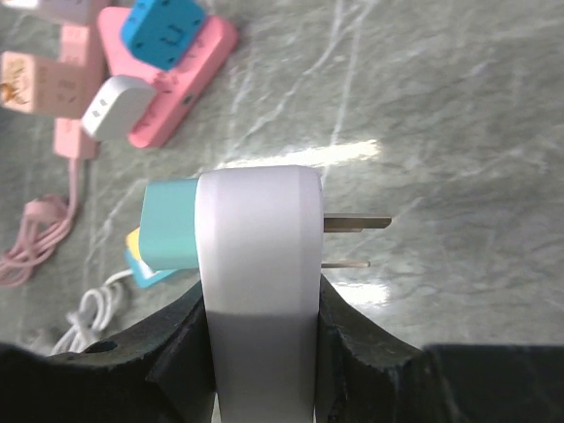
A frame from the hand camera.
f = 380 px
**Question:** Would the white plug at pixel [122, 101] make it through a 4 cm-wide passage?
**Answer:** no

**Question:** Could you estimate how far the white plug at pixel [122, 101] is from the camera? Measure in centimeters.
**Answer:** About 33.1 cm from the camera.

